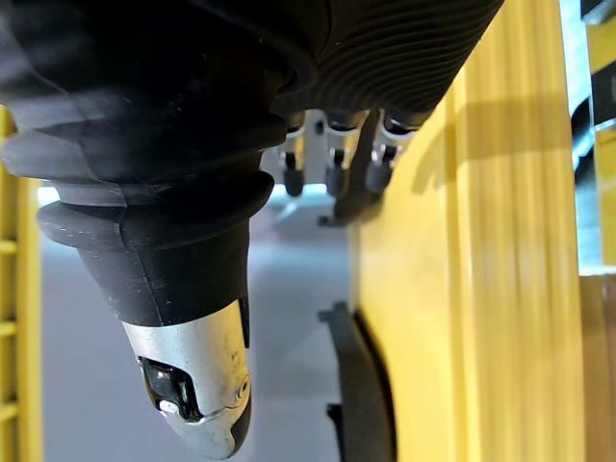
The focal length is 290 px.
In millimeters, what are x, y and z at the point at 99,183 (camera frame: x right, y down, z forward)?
(-36, -11, 53)

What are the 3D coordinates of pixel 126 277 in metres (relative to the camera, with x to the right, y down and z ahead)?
(-0.040, 0.008, 0.067)

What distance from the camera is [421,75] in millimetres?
85

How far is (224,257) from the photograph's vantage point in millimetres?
72

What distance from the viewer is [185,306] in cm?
7.3

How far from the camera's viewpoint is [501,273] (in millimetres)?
159

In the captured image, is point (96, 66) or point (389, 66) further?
point (389, 66)

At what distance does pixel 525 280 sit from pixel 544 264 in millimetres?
14

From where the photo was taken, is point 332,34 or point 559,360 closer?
point 332,34

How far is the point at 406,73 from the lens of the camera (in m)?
0.084

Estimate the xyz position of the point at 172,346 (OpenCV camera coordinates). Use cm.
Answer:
(-3.5, 2.9, 7.9)

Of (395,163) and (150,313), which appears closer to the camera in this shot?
(150,313)

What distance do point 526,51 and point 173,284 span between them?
21.3 cm

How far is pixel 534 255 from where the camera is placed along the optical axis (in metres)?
0.159

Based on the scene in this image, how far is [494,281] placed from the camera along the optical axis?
15.9 centimetres

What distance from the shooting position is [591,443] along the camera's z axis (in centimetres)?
15.5

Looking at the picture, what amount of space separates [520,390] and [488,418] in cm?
2.3

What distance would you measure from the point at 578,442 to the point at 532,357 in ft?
0.177

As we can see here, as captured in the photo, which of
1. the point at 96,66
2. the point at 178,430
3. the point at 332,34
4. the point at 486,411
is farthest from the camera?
the point at 486,411

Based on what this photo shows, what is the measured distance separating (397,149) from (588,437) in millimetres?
191

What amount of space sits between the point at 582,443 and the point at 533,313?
7.7cm

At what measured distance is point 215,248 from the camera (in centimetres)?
6.8

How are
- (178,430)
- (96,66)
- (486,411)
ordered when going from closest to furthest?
(96,66)
(178,430)
(486,411)
